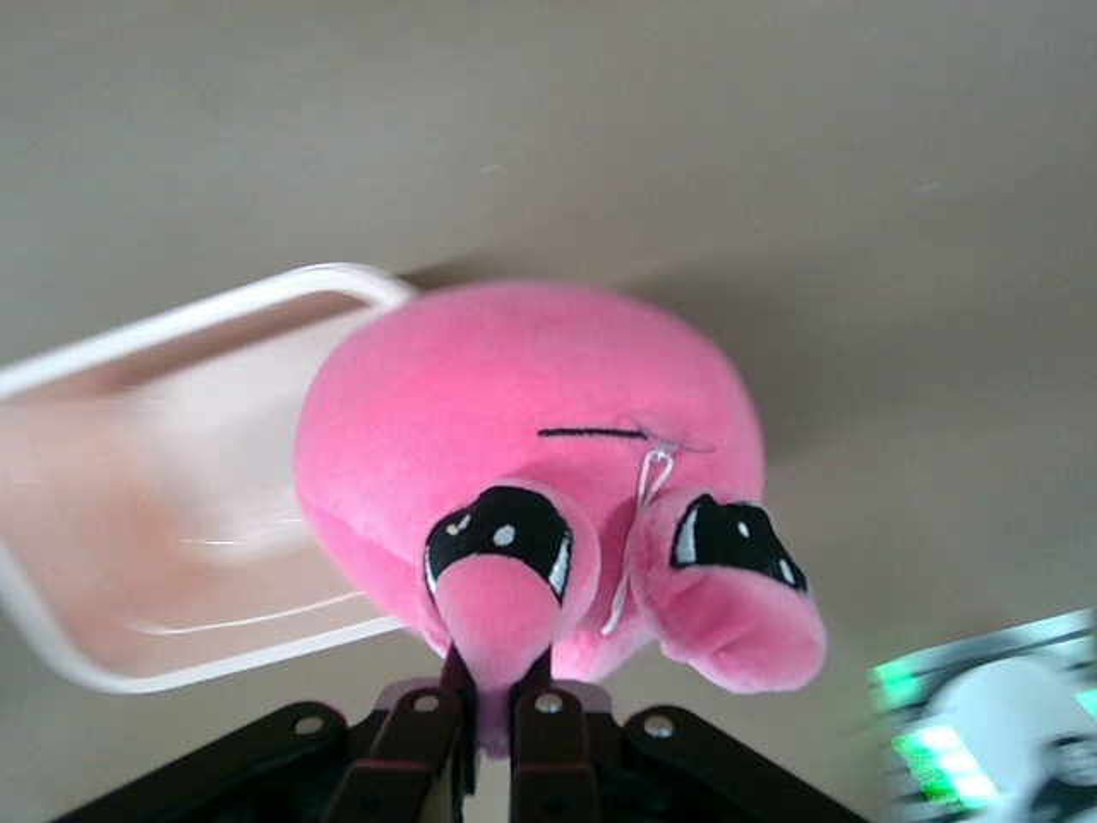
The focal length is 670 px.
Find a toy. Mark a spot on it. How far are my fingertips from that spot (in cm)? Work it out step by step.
Where the fingertips would meet: at (509, 655), depth ≈ 16.4 cm
Toy: at (532, 455), depth ≈ 21.5 cm
Forward = object depth − fingertip depth = 21.5 − 16.4 = 5.1 cm
Right of the fingertips ≈ 0.4 cm
Down from the fingertips ≈ -4.7 cm
Distance = √(forward² + right² + down²) = √(5.1² + 0.4² + (-4.7)²) = 6.9 cm
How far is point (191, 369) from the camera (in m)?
0.530
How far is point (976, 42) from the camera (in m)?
0.459
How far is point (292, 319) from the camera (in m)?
0.502
